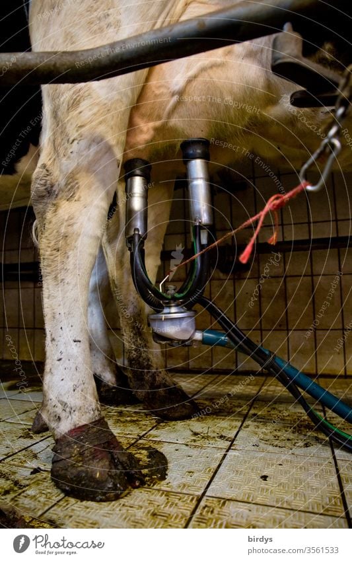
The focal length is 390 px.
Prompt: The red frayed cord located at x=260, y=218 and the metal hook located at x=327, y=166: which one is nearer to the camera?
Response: The metal hook.

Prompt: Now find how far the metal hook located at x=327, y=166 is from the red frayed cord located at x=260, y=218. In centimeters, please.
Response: Around 15.9 cm.

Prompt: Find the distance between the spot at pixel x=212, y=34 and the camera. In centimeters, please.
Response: Around 77.6 cm.

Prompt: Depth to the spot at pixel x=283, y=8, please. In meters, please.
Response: Around 0.733 m.

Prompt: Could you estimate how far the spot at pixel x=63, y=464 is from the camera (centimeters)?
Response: Around 105.4 cm.

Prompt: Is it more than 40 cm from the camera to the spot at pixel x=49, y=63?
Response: Yes.

